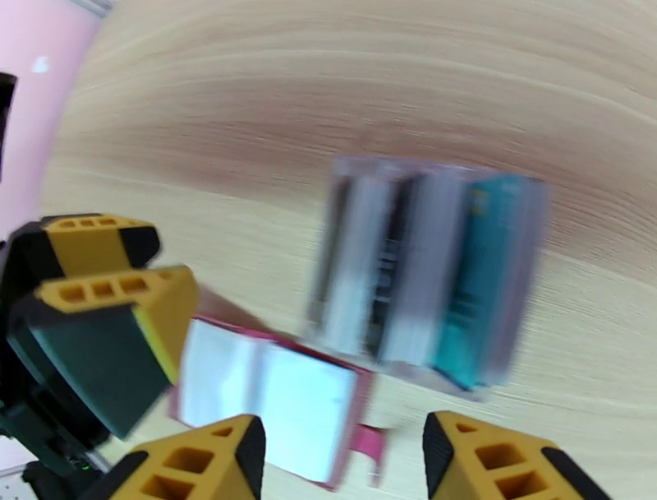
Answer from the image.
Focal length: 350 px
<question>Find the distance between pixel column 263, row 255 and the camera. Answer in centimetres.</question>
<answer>about 24.1cm</answer>
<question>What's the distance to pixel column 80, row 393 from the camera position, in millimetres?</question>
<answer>about 78mm</answer>
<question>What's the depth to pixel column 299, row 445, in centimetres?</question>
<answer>about 21.9cm</answer>
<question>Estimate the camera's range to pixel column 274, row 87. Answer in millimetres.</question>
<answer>about 244mm</answer>
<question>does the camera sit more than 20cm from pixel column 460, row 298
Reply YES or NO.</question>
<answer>NO</answer>
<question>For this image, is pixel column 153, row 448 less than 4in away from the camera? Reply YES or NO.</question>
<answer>YES</answer>
